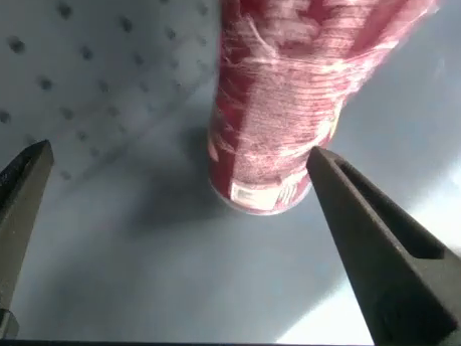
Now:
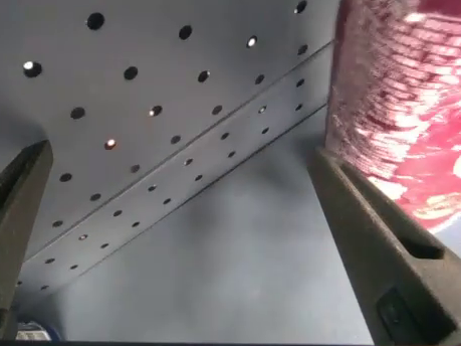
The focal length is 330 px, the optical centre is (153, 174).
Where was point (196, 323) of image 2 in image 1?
[71, 309]
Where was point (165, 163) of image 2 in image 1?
hidden
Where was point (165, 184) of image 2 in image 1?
hidden
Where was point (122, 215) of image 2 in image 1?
out of view
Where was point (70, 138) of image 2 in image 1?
out of view
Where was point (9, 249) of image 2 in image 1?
on the gripper
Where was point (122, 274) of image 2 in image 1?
hidden
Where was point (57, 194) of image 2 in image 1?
out of view
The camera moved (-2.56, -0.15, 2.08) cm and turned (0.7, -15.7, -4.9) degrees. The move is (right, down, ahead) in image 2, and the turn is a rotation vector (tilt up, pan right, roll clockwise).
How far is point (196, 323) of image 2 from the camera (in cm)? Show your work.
In image 1: (71, 309)
Lens distortion: small
Corrected for the turn = (71, 309) rotated by (-0.7, 15.7, 4.9) degrees = (152, 306)
Shift in x = 152 - 196 = -44 px
Pixels from centre = 152 - 153 = -1 px
Depth = (focal length * move right - pixels from centre * move ahead) / shift = (330 * (-2.56) - (-1) * 2.08) / (-44) = (-844.8 - (-2.08)) / (-44) = -842.72 / (-44) = 19.2 cm
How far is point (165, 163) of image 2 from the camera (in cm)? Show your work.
In image 1: hidden, so can't triangulate
Depth by eye: about 17.6 cm
